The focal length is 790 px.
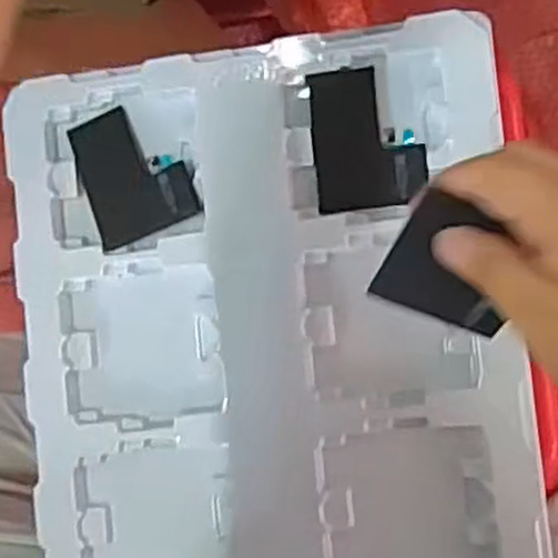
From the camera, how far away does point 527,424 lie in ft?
1.30

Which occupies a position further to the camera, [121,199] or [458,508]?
[121,199]

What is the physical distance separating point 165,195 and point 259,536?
0.19 m

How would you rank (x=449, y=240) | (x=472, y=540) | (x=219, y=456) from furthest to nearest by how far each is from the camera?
1. (x=219, y=456)
2. (x=472, y=540)
3. (x=449, y=240)

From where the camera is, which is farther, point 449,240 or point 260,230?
point 260,230

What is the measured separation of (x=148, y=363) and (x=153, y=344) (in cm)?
1.1

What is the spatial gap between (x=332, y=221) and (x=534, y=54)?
57.2cm

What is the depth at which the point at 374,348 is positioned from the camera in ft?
1.40

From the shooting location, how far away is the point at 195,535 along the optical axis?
1.496ft

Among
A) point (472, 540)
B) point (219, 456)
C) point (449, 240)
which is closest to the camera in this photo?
point (449, 240)

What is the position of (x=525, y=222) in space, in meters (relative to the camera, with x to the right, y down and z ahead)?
(0.084, -0.019, 0.266)

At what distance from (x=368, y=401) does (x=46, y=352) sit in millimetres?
188

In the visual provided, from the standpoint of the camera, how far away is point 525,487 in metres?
0.40

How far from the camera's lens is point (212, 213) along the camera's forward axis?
1.462 ft

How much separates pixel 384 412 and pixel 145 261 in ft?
0.52

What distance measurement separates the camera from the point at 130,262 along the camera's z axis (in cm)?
46.1

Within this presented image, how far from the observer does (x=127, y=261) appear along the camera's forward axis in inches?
18.13

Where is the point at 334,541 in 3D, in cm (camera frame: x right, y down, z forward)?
(3.0, 14.2, 43.0)

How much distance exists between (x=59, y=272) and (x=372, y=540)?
0.23m

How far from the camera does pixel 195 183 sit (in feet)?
1.47

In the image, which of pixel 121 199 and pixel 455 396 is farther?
pixel 121 199

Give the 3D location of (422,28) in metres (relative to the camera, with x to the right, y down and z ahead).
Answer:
(0.076, -0.134, 0.418)

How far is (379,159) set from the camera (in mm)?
433
